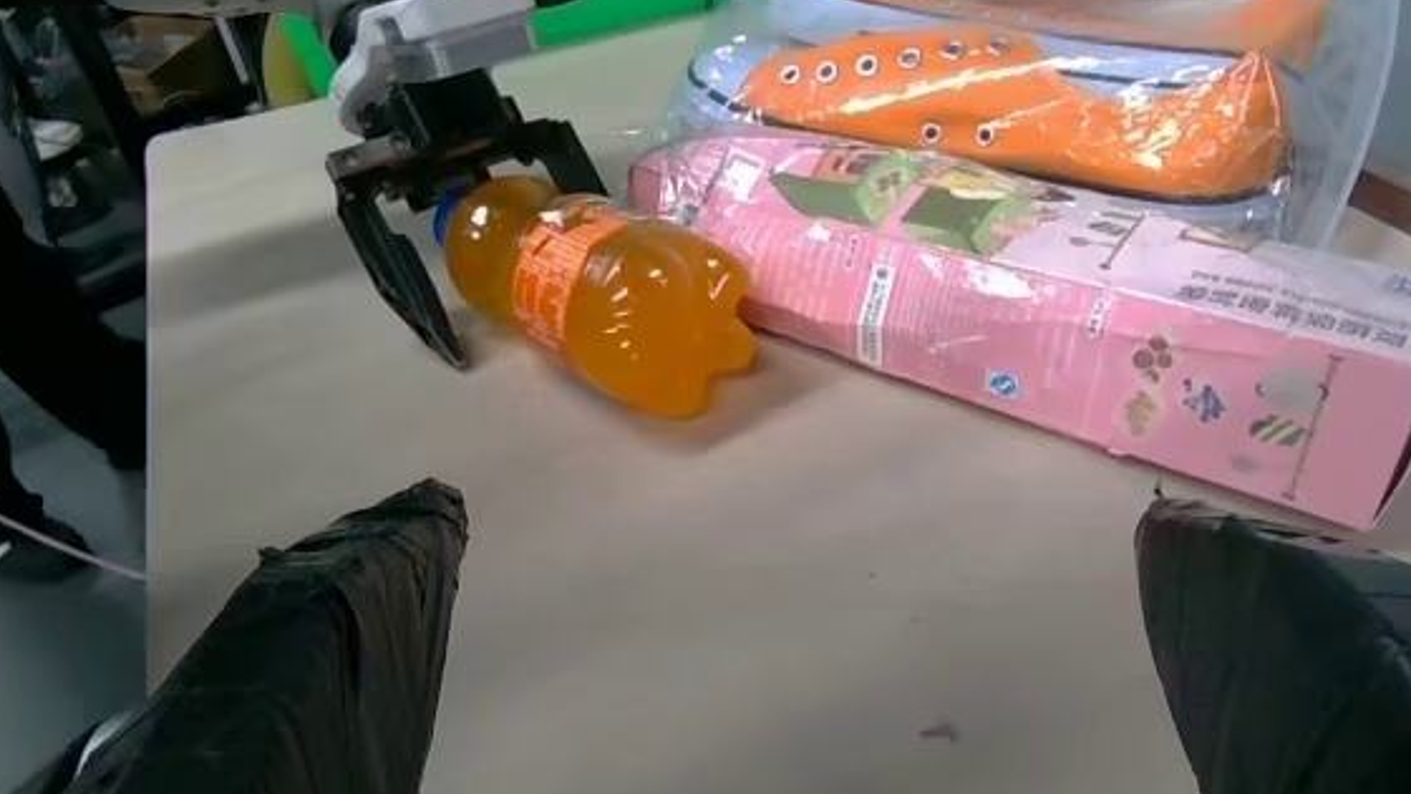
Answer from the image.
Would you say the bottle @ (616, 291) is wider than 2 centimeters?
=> Yes
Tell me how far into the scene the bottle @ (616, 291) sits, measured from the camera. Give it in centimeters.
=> 31.5
